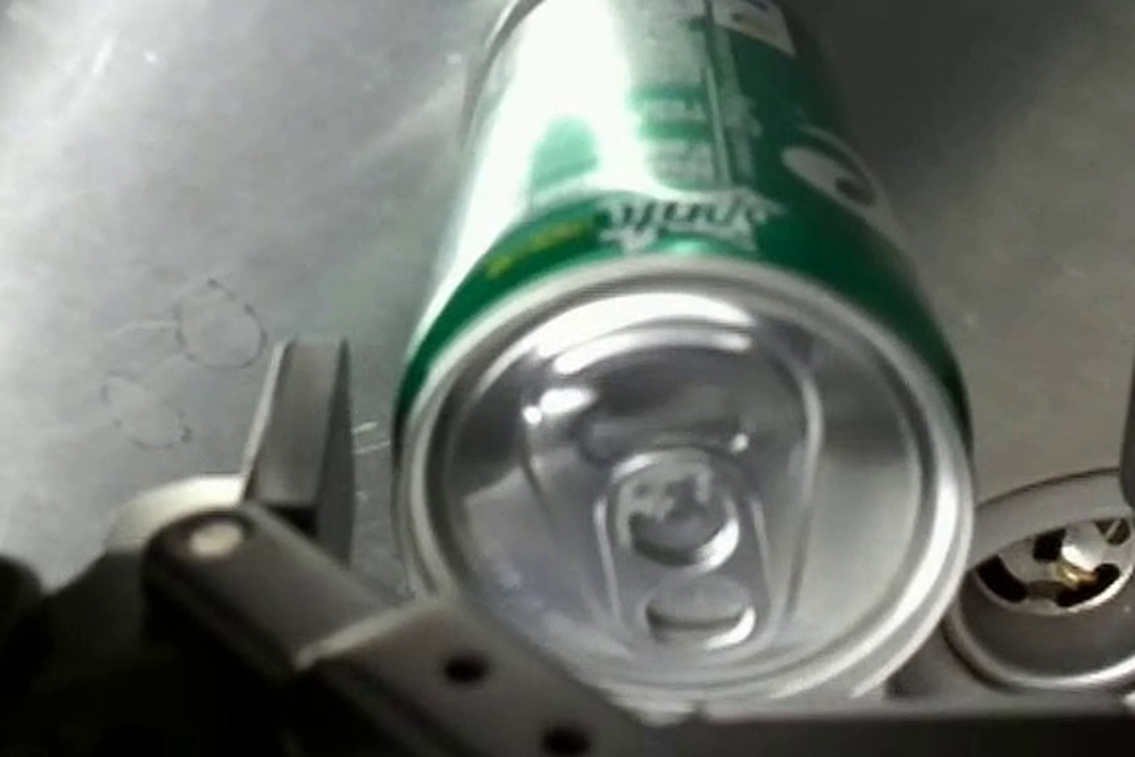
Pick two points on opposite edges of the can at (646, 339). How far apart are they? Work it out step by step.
Real size ≈ 5.0 cm
Endpoints: (408, 360), (931, 314)
Apparent size = √((931 - 408)² + (360 - 314)²) = 525 px
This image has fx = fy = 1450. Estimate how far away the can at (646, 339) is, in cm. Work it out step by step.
Depth = focal length × real size / apparent size = 1450 × 5.0 / 525 = 13.8 cm
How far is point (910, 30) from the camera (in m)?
0.22
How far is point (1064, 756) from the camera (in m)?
0.09
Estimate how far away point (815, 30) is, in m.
0.22
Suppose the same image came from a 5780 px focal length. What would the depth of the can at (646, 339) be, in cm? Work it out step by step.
Depth = focal length × real size / apparent size = 5780 × 5.0 / 525 = 55.0 cm
